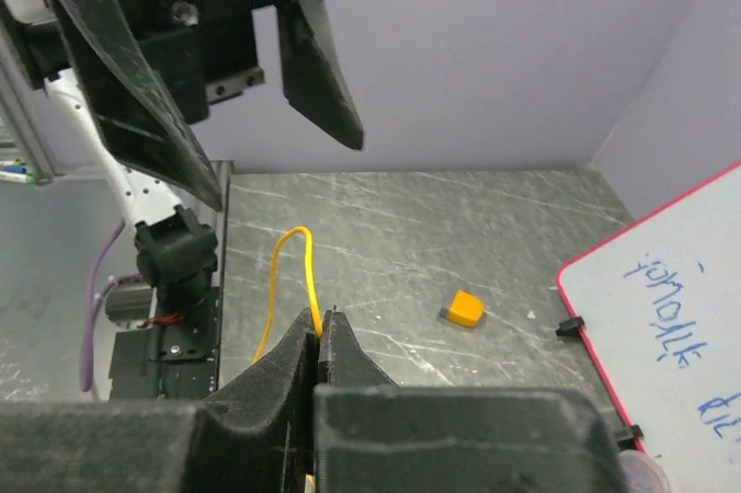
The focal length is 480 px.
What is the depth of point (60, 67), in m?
0.510
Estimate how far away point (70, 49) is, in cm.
20.2
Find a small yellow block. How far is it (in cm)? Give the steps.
Position in the image: (463, 309)
Edges: (447, 301), (480, 318)
Size in the image = √((480 - 447)² + (318 - 301)²) = 37 px
Physical size ≈ 5.0 cm
Distance from the camera = focal length × physical size / size in the image = 480 × 5.0 / 37 = 64.9 cm
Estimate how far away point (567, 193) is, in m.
0.867
